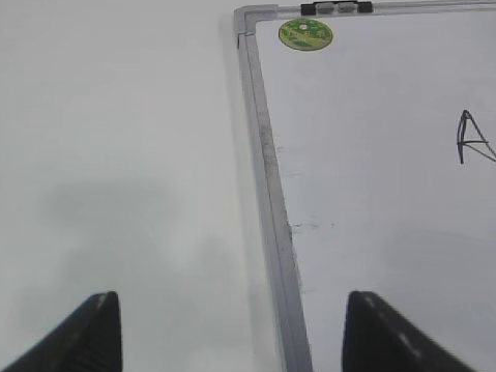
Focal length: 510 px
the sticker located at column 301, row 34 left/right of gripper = Right.
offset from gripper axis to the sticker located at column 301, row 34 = Right by 2.9 inches / up by 1.5 inches.
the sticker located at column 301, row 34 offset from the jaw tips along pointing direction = 16.8 inches.
